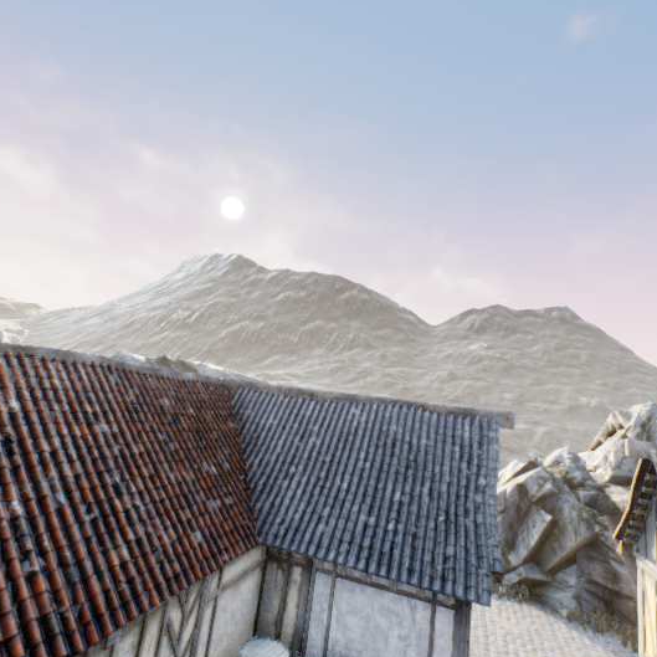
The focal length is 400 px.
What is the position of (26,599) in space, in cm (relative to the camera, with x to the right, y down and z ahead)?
(-306, 276, 421)

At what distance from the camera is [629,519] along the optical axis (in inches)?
397

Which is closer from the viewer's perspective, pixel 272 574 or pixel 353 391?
pixel 272 574

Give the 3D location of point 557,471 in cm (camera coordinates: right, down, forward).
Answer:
(968, 608, 1677)

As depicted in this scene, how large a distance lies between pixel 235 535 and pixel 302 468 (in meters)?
2.08

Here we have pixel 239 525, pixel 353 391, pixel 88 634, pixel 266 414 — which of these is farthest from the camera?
pixel 353 391

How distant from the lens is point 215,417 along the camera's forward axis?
9.87m

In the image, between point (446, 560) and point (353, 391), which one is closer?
point (446, 560)

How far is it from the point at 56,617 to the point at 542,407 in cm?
7286

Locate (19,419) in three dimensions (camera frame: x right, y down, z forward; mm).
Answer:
(-4175, 1240, 5533)

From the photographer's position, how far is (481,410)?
372 inches

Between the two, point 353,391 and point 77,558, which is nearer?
point 77,558

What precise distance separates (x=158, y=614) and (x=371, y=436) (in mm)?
5295

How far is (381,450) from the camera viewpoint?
9.14 m

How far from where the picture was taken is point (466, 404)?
6570cm

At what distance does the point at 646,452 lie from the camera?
8.90 metres

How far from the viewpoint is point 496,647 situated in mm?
10935

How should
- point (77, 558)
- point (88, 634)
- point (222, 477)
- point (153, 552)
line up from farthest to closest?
point (222, 477) > point (153, 552) > point (77, 558) > point (88, 634)

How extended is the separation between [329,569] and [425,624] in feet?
6.61

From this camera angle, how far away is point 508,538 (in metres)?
15.7

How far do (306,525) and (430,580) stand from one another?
8.20 feet

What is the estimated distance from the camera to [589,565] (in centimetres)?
1417

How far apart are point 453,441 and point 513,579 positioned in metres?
9.52
